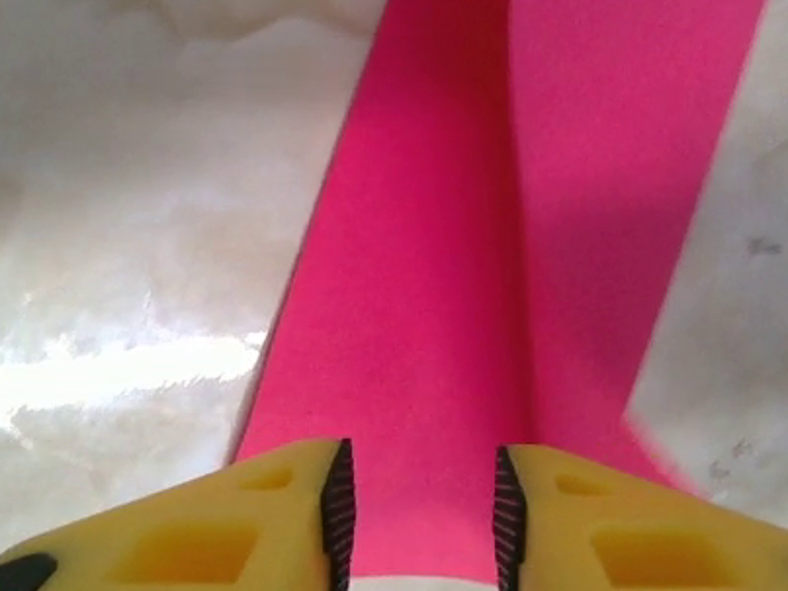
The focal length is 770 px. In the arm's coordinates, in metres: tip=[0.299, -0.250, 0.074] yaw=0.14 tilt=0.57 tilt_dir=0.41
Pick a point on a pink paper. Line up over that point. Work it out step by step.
Pink paper: at (534, 124)
Spot straight below the gripper: (252, 296)
Gap right in the picture ≈ 0.063 m
Gap up in the picture ≈ 0.026 m
Picture right, in the arm's axes = (cos(yaw), sin(yaw)) = (cos(0.14), sin(0.14)) = (0.990, 0.140)
Picture up, in the arm's axes = (-sin(yaw), cos(yaw)) = (-0.140, 0.990)
Move = gap right × picture right + gap up × picture up = 0.063 × (0.990, 0.140) + 0.026 × (-0.140, 0.990) = (0.059, 0.035) m
New position = tip + move = (0.299, -0.250) + (0.059, 0.035) = (0.358, -0.215) m
Distance to move = √(0.059² + 0.035²) = 0.069 m
Lined up before moving (within 0.02 m)? 0.069 ≥ 0.02, so no
